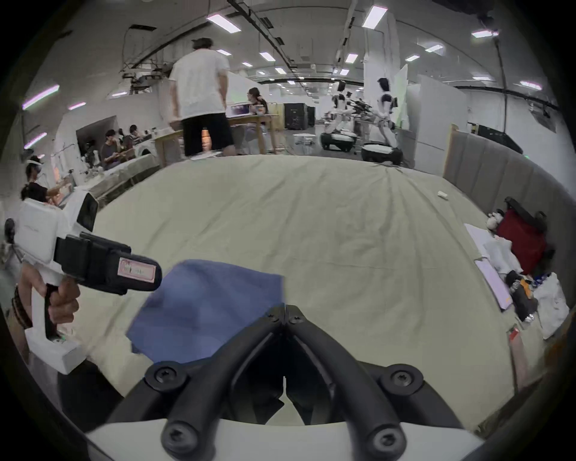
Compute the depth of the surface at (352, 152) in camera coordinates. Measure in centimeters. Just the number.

316.4

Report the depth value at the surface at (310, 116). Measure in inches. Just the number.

256.8

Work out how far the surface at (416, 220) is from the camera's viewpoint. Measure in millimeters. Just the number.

400

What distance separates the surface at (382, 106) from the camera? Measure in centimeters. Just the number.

187.9

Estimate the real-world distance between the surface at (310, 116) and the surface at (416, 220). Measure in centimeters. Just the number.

799.2

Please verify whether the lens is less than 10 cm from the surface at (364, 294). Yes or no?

no

